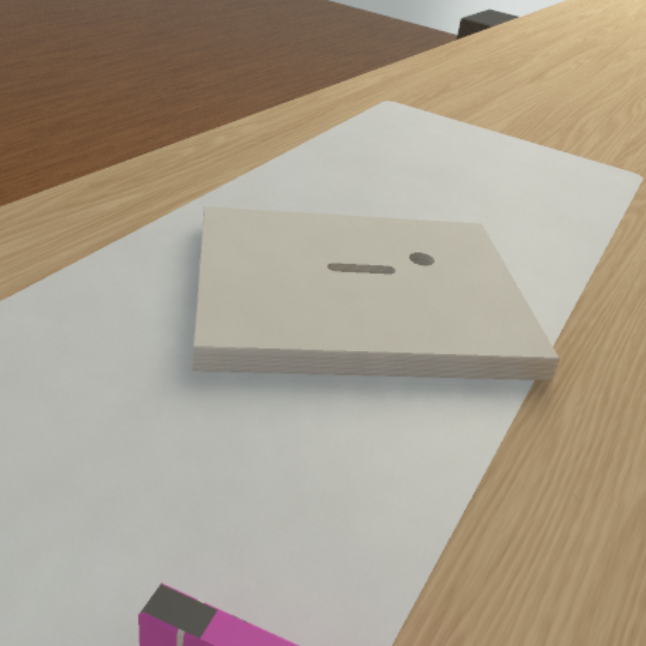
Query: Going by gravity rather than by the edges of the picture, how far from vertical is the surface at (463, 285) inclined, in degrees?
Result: About 90 degrees.
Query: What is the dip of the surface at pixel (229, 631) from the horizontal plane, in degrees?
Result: About 0 degrees.
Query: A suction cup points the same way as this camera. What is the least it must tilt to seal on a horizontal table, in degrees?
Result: About 55 degrees.
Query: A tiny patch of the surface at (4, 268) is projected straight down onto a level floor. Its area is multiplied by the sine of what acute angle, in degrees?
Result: About 90 degrees.
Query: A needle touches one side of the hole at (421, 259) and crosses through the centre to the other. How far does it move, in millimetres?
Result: About 13mm.
